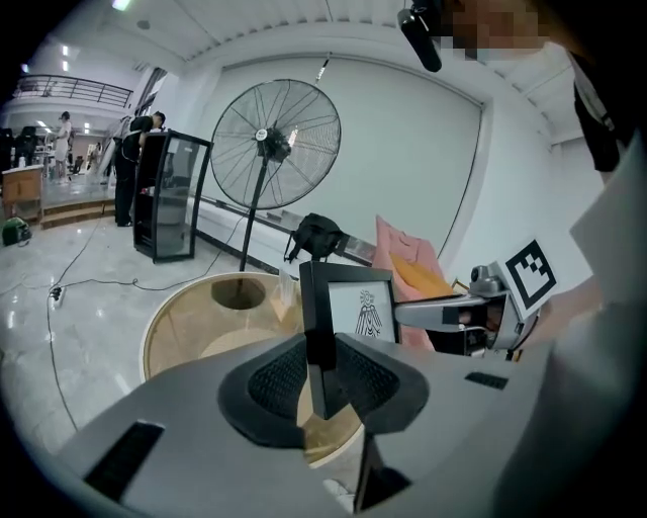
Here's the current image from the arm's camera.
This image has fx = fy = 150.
Ranking the point at 225,202 and the point at 445,194 by depth, the farther comes out as the point at 225,202.
Of the point at 344,128 and the point at 319,127, the camera is farther from the point at 344,128.
Along the camera's viewing axis, the point at 366,158 is 121 centimetres out.
Relative to the camera, the point at 380,182 sits at a depth of 124 centimetres.
